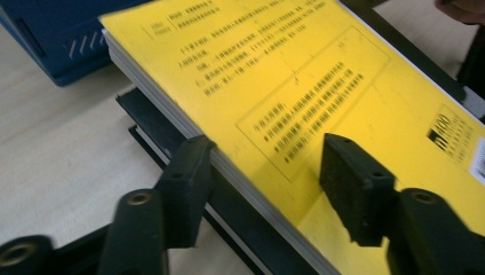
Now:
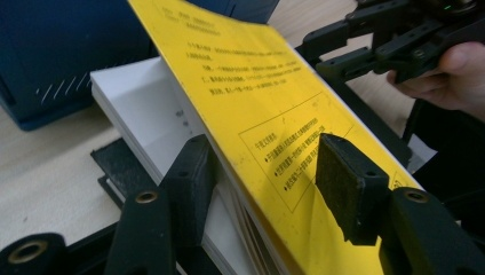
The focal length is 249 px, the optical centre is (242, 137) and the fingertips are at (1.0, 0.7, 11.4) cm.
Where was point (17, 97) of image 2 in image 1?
[46, 49]
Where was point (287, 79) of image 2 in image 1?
[307, 23]
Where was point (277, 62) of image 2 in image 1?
[294, 5]
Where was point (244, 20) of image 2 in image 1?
out of view
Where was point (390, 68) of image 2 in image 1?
out of view
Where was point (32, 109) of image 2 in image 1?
[63, 63]
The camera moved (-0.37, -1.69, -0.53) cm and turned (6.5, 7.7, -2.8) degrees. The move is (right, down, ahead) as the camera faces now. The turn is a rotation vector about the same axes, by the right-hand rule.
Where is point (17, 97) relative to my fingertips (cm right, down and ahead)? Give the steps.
In image 1: (46, 49)
Lens distortion: small
Corrected for the turn = (46, 49) rotated by (-6.5, -7.7, 2.8) degrees = (-1, 60)
Parallax in y = 60 - 97 = -37 px
Pixels from centre = 60 - 137 = -77 px
Depth = (focal length * move down - pixels from centre * move ahead) / parallax = (249 * (-1.69) - (-77) * (-0.53)) / (-37) = (-420.81 - 40.81) / (-37) = -461.62 / (-37) = 12.5 cm
Right of the camera = (x - centre x) * depth / focal length = (17 - 242) * 12.5 / 249 = -11.3 cm
Down from the camera = (y - centre y) * depth / focal length = (97 - 137) * 12.5 / 249 = -2.0 cm
From the fingertips = (right, down, depth) - fingertips = (-11.3, -2.0, 12.5) - (1.0, 0.7, 11.4) = (-12.3, -2.7, 1.1) cm
Is that point where the fingertips would close? no
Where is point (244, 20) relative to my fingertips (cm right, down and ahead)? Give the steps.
In image 1: out of view, so can't triangulate
Depth by eye: about 24.2 cm
Right of the camera: about 0.1 cm
Down from the camera: about -11.5 cm
From the fingertips = (right, down, depth) - fingertips = (0.1, -11.5, 24.2) - (1.0, 0.7, 11.4) = (-0.9, -12.2, 12.8) cm
Is that point where the fingertips would close? no
